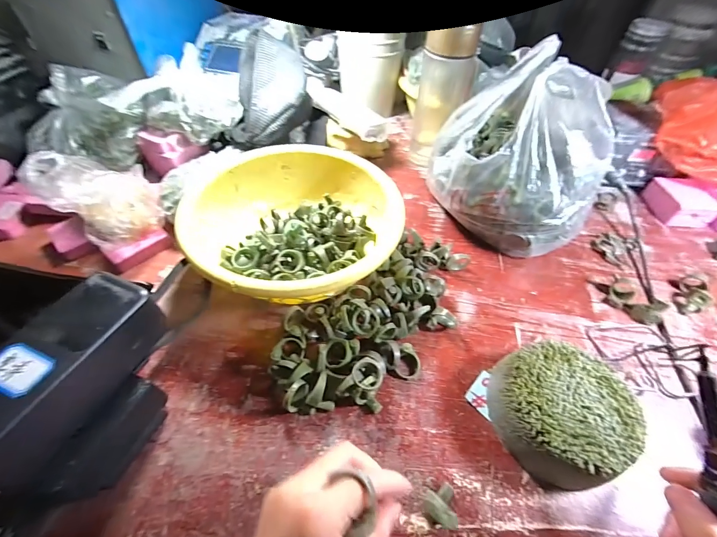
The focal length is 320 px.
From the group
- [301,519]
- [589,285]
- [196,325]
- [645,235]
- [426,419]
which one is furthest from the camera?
[645,235]

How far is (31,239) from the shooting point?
43.5cm

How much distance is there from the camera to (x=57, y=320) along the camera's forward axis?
0.702 feet

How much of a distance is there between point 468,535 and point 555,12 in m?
1.436

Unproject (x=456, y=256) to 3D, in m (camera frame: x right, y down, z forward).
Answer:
(0.116, -0.014, 0.375)

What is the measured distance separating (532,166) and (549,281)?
143 mm

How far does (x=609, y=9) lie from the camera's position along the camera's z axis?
1012mm

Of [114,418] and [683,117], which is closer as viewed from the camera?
[114,418]

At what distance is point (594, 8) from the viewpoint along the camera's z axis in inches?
40.59

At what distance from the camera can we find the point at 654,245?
427mm

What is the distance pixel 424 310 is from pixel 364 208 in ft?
0.532

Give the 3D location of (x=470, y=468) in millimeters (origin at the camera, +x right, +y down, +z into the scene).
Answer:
(90, 161, 255)

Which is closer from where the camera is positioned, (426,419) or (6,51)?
(426,419)

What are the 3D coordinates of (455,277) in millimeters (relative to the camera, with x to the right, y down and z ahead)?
(116, 11, 381)

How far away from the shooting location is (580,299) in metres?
0.367

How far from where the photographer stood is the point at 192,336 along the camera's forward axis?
0.315 metres

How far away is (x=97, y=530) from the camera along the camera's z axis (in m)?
0.220

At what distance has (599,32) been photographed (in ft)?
3.482

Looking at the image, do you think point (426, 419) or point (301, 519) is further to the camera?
point (426, 419)

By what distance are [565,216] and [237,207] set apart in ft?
1.260

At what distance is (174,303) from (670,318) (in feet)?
1.788

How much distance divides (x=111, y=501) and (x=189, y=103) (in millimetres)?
457

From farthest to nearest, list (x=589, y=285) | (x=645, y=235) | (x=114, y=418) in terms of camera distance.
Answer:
1. (x=645, y=235)
2. (x=589, y=285)
3. (x=114, y=418)
